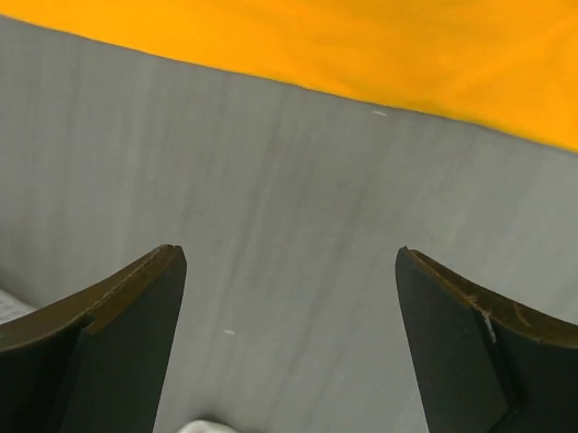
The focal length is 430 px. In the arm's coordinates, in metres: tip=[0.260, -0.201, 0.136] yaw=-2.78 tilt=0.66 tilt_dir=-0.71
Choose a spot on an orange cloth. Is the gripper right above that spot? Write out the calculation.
Orange cloth: at (507, 36)
Where the gripper would land: (361, 173)
Gap right in the picture ≈ 0.070 m
Gap up in the picture ≈ 0.076 m
Picture right, in the arm's axes = (cos(yaw), sin(yaw)) = (cos(-2.78), sin(-2.78)) = (-0.935, -0.354)
Picture up, in the arm's axes = (-sin(yaw), cos(yaw)) = (0.354, -0.935)
Move = gap right × picture right + gap up × picture up = 0.070 × (-0.935, -0.354) + 0.076 × (0.354, -0.935) = (-0.039, -0.096) m
New position = tip + move = (0.260, -0.201) + (-0.039, -0.096) = (0.221, -0.297) m
Distance to move = √((-0.039)² + (-0.096)²) = 0.104 m
Lined up (within 0.02 m)? 0.104 ≥ 0.02, so no
